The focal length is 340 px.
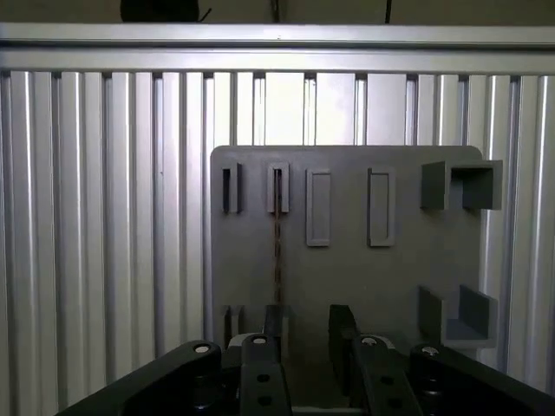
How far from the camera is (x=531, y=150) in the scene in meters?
0.264

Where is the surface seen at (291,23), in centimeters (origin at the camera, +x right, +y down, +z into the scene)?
(1.1, -14.6, 26.5)

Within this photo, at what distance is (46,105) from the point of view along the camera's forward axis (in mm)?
265

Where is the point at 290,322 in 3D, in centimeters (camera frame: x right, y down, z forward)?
(1.0, 8.4, 25.9)

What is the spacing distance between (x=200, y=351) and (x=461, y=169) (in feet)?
0.691

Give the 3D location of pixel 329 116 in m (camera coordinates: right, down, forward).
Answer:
(0.040, -0.073, 0.264)

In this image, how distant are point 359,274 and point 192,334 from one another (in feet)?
0.459

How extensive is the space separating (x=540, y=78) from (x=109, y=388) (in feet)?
1.103

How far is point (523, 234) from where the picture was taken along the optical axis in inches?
10.51

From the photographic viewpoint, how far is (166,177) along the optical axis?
268 mm

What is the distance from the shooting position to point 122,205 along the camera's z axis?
0.883 ft

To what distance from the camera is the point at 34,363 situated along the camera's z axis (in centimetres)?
27.5

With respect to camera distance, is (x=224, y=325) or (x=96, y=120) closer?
(x=224, y=325)

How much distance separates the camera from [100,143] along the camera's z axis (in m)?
0.267

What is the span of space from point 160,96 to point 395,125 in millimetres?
184

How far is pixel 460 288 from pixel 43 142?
1.130 feet

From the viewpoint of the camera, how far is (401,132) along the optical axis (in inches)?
10.35

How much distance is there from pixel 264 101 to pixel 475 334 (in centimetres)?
22.7

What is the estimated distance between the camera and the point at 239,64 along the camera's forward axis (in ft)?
0.860
